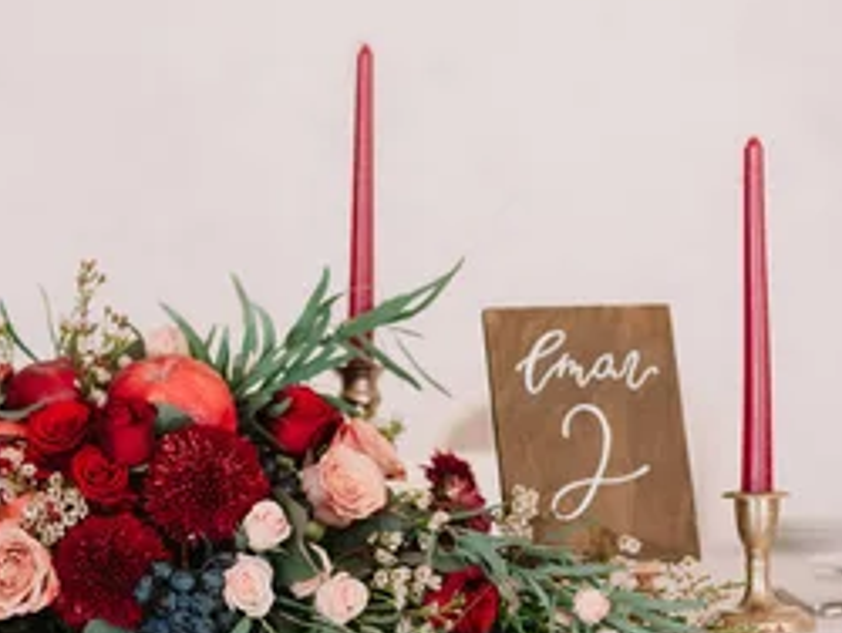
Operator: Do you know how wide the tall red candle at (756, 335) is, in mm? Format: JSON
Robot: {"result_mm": 18}
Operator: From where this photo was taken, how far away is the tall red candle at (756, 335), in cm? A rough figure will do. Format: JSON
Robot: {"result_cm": 223}
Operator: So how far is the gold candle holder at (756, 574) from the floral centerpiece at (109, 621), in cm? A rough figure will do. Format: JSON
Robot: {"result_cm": 54}
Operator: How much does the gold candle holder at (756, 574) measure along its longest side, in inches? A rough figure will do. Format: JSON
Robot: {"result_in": 4}
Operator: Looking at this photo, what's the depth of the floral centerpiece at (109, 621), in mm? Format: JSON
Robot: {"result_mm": 2052}
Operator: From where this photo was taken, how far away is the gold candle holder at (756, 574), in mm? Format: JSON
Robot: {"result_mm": 2287}
